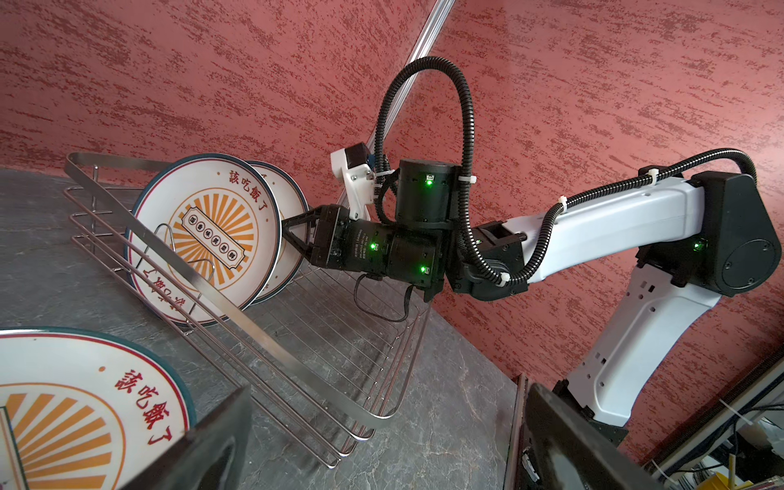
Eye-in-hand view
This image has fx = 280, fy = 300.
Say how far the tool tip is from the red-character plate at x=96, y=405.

The separation between the fingertips and the red-character plate at x=96, y=405 measures 10.0 inches.

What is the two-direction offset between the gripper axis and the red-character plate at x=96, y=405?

To line the gripper up with the red-character plate at x=96, y=405 in its own frame, it should move 8.6 inches left and 4.2 inches down.

